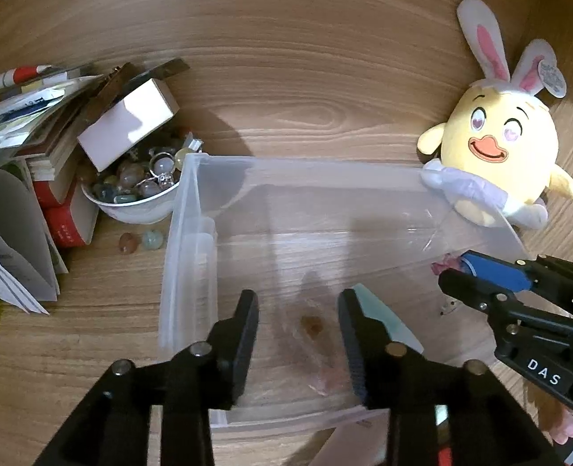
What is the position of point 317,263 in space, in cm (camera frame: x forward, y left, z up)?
(22.2, -2.6, -2.5)

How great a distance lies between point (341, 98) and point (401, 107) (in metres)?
0.084

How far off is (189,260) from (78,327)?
4.55 inches

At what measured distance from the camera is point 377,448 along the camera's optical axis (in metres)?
0.127

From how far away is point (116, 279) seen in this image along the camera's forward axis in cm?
18.4

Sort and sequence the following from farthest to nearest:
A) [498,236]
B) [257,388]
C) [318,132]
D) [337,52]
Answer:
[318,132] → [337,52] → [498,236] → [257,388]

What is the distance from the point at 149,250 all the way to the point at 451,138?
34.2 centimetres

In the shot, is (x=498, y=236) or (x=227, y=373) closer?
(x=227, y=373)

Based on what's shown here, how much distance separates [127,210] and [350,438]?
0.215 m

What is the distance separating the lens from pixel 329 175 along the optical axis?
0.194 meters

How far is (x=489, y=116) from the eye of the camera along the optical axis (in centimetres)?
21.2

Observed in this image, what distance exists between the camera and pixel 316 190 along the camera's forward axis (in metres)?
0.204

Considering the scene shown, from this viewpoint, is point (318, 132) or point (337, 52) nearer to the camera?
point (337, 52)

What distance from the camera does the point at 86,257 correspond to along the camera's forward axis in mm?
190

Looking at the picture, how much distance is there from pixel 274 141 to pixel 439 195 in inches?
7.15

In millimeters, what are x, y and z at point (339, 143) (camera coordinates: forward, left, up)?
(308, -62, 106)

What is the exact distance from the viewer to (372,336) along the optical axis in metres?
0.087

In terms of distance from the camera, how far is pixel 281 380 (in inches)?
6.11

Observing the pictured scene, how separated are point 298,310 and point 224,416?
0.300ft

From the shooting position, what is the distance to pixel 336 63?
0.231 meters

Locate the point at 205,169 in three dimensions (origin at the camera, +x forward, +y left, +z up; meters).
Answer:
(0.173, 0.054, 0.042)

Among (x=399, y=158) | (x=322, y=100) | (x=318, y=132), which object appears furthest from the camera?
(x=399, y=158)

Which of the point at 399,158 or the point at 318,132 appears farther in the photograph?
the point at 399,158
